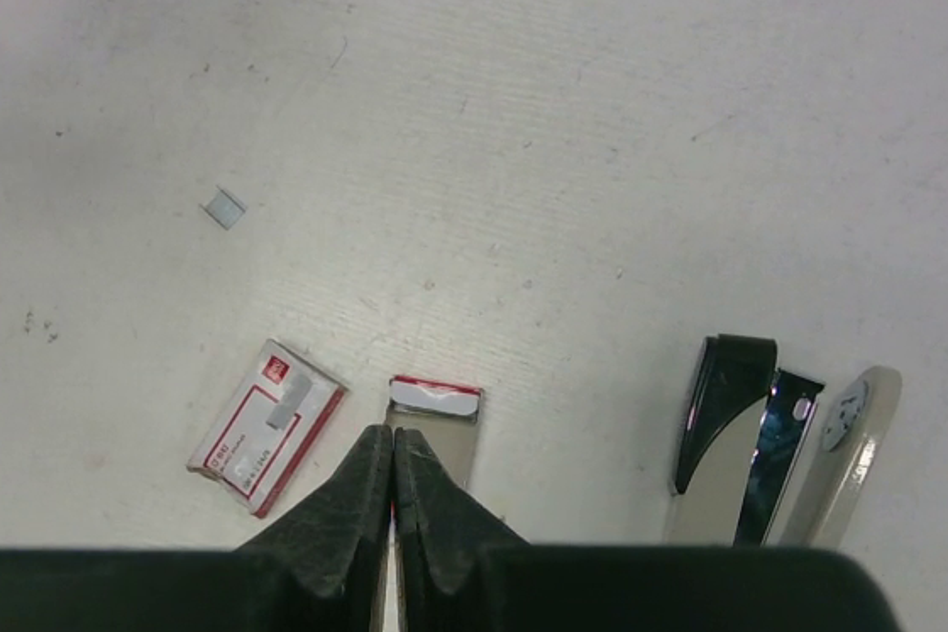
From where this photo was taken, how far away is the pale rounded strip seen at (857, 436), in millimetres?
225 millimetres
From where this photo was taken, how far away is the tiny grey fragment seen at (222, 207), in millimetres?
318 millimetres
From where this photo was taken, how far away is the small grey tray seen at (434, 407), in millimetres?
276 millimetres
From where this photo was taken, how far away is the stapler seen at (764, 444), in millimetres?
237 millimetres
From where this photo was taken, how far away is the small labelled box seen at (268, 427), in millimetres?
284 millimetres
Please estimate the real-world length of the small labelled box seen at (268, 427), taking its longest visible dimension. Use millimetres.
62 millimetres
